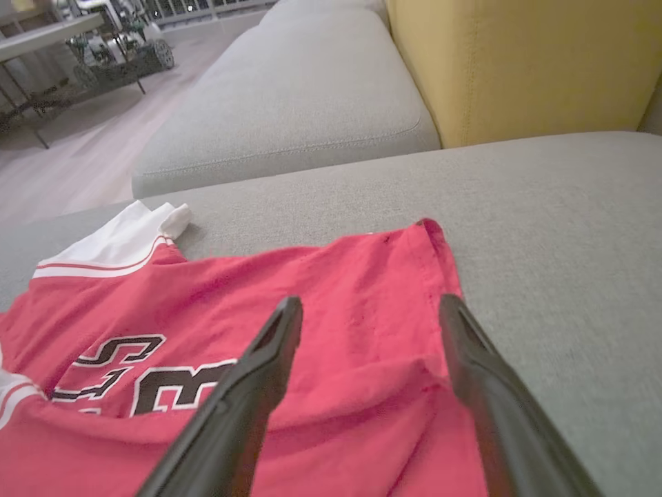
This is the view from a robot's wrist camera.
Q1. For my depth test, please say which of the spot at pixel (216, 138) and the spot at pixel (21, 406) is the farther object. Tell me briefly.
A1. I think the spot at pixel (216, 138).

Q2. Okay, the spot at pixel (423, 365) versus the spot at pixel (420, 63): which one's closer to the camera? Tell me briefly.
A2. Going with the spot at pixel (423, 365).

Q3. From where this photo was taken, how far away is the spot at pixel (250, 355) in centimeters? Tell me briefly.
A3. Estimated at 8.5 centimeters.

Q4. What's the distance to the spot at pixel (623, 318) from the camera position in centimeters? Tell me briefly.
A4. Depth: 20.7 centimeters.

